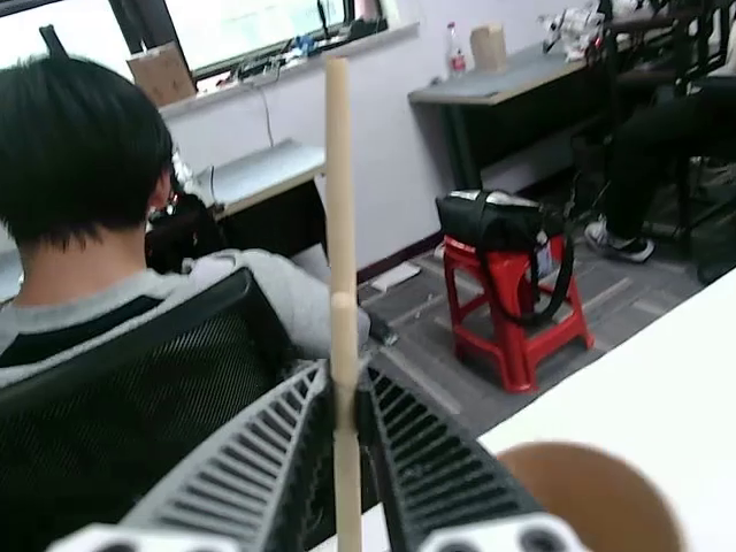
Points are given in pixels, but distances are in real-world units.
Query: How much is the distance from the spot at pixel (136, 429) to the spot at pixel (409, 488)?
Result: Around 451 mm.
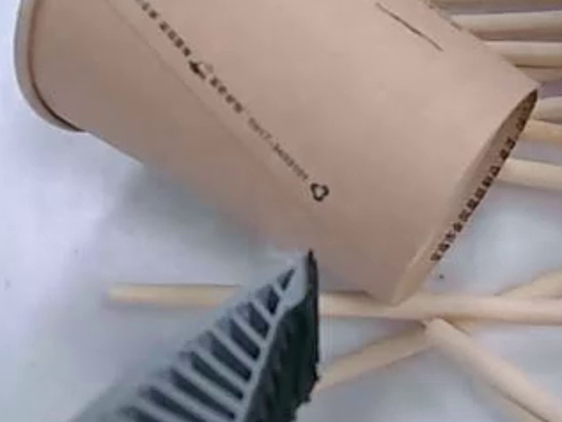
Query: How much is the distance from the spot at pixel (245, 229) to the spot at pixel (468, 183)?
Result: Around 69 mm.
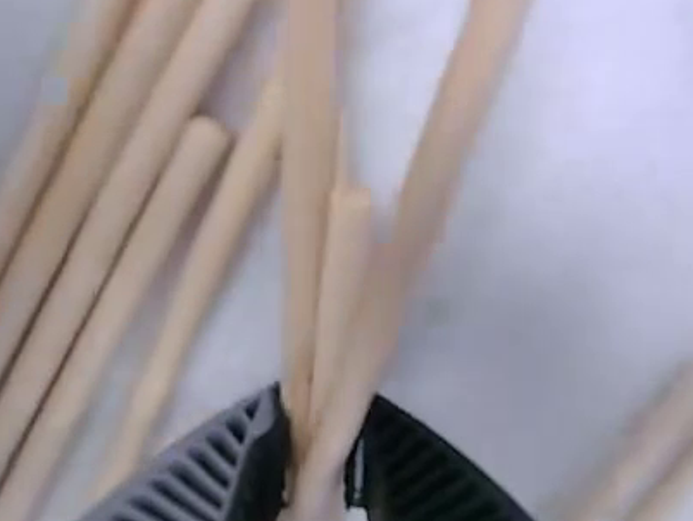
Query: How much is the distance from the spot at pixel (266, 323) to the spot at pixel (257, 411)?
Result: Around 19 mm.
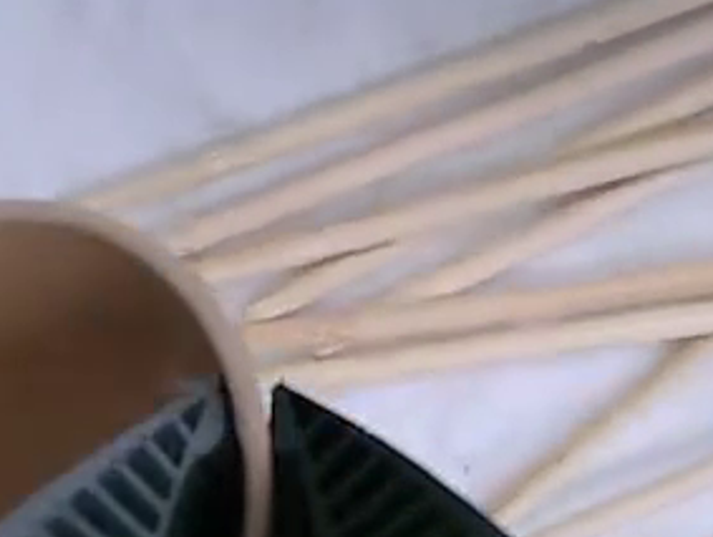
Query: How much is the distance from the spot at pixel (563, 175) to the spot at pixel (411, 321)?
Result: Around 36 mm.
